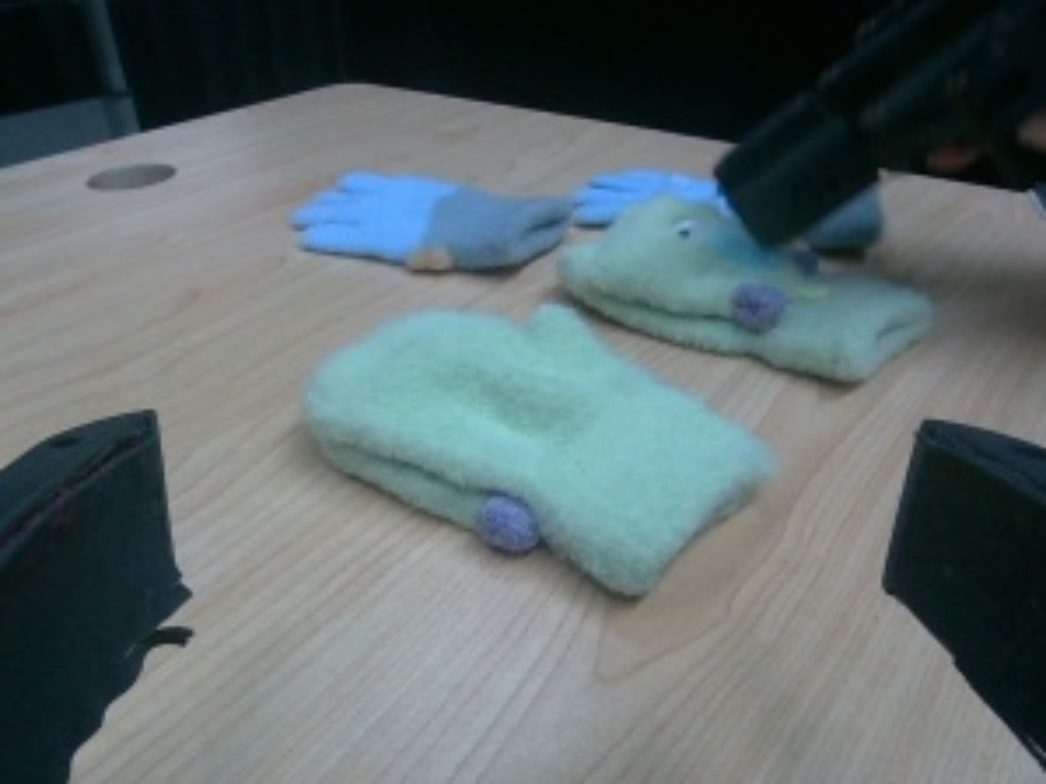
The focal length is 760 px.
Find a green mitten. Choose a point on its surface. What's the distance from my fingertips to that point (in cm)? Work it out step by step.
Where the fingertips would meet: pixel (523, 471), depth ≈ 11.4 cm
Green mitten: pixel (481, 411), depth ≈ 19.8 cm
Ahead = object depth - fingertip depth = 19.8 - 11.4 = 8.4 cm
Right of the fingertips ≈ -0.4 cm
Down from the fingertips ≈ -1.0 cm
Straight-line distance = √(ahead² + right² + down²) = √(8.4² + (-0.4)² + (-1.0)²) = 8.5 cm
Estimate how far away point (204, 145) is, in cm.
48.7
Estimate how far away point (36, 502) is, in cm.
6.8
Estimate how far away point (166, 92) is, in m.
1.618
